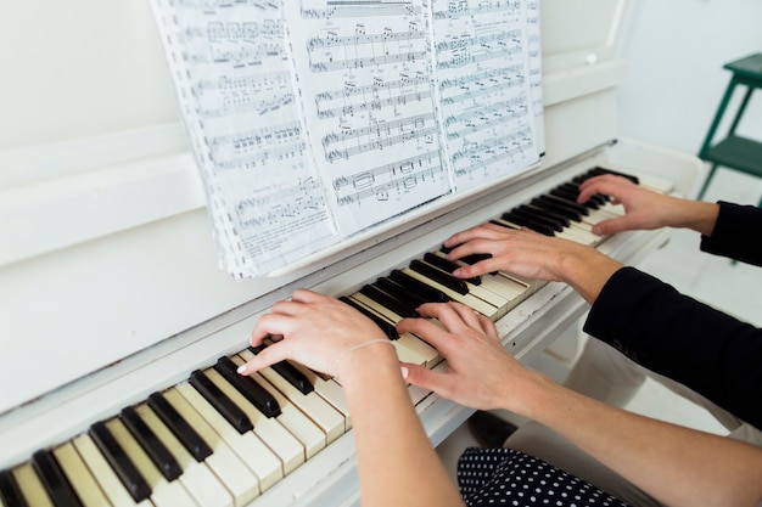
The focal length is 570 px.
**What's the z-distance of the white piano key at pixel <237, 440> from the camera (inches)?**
21.3 in or so.

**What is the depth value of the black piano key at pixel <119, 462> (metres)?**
Close to 0.508 m.

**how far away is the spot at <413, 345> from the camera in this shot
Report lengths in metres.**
Depth: 0.650 m.

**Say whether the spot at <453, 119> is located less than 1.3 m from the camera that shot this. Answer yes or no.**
Yes.

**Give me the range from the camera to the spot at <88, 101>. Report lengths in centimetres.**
Approximately 51.0 cm.

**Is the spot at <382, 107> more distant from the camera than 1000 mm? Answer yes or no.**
No.

